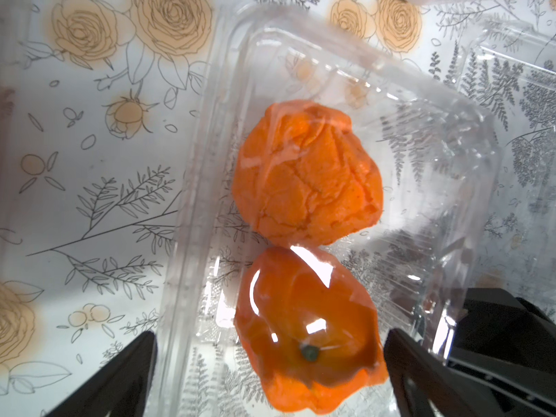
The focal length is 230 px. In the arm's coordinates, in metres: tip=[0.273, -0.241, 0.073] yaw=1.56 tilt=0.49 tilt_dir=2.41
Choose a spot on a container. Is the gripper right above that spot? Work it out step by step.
Container: at (282, 57)
Going straight down, the gripper lands at: (264, 331)
Gap right in the image ≈ 0.028 m
Gap up in the image ≈ 0.128 m
Image right, in the arm's axes = (cos(yaw), sin(yaw)) = (cos(1.56), sin(1.56)) = (0.011, 1.000)
Image up, in the arm's axes = (-sin(yaw), cos(yaw)) = (-1.000, 0.011)
Move = gap right × image right + gap up × image up = 0.028 × (0.011, 1.000) + 0.128 × (-1.000, 0.011) = (-0.128, 0.029) m
Goal = tip + move = (0.273, -0.241) + (-0.128, 0.029) = (0.145, -0.212) m
Length of the move = √((-0.128)² + 0.029²) = 0.131 m
Lined up (within 0.02 m)? 0.131 ≥ 0.02, so no
